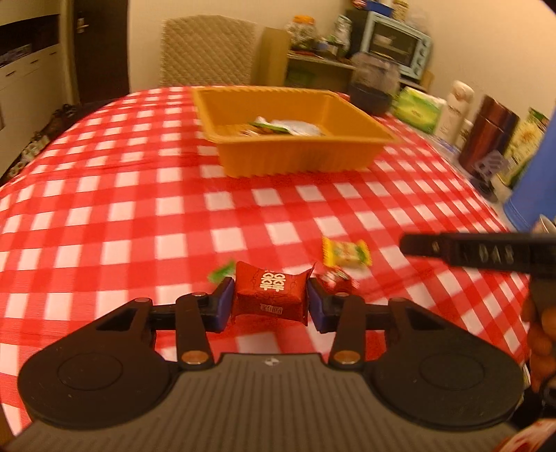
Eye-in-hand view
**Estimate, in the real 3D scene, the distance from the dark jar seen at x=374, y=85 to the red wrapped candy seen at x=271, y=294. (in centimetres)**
61.8 cm or so.

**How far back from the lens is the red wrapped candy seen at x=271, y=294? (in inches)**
5.3 in, roughly.

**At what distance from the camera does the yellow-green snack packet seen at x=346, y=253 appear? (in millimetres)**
Somewhere near 237 mm.

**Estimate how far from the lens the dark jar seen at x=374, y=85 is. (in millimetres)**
552 mm from the camera.

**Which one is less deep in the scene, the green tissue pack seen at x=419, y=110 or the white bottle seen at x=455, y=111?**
The white bottle is closer to the camera.

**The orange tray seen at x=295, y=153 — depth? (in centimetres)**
Around 30.1 cm.

